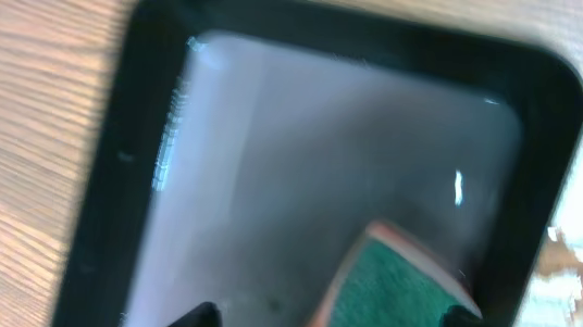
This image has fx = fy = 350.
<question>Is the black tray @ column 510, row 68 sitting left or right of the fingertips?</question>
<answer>Should be right.</answer>
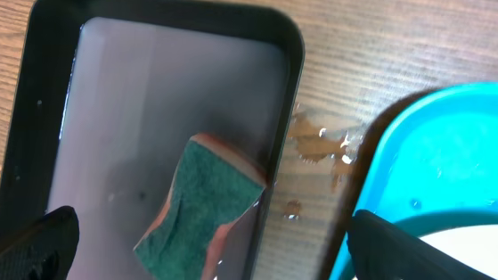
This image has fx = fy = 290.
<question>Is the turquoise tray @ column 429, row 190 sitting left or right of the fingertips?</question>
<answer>Should be right.</answer>
